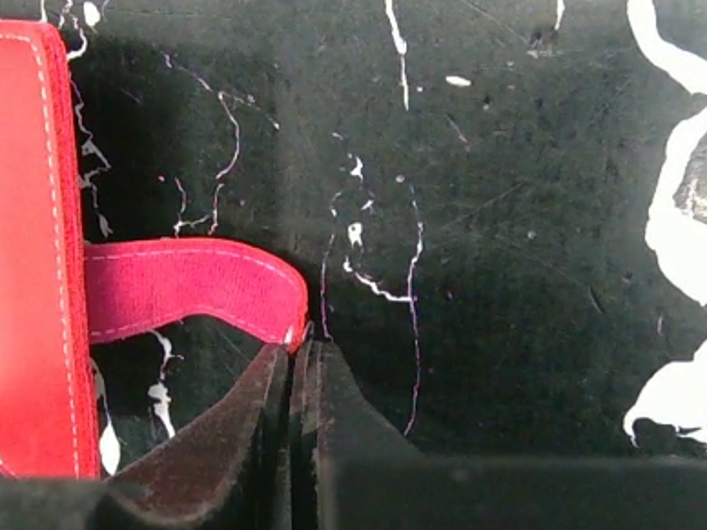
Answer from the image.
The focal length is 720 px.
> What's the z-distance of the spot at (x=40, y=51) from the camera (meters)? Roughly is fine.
0.12 meters.
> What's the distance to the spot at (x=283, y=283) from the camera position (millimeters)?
151 millimeters.
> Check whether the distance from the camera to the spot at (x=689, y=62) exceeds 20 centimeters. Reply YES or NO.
NO.
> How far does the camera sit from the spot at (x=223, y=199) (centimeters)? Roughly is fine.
15 centimeters.
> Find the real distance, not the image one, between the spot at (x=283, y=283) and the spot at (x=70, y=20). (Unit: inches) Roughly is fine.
3 inches.
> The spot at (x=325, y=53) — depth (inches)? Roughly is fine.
5 inches.
